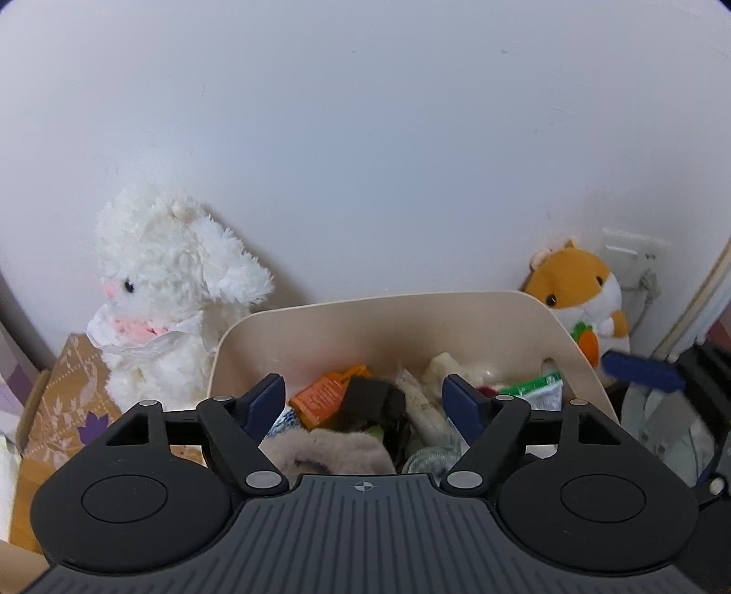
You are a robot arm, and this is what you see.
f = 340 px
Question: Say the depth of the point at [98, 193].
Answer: 20.9 cm

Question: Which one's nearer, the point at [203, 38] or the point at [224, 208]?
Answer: the point at [203, 38]

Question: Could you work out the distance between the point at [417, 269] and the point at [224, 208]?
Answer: 19.4 cm

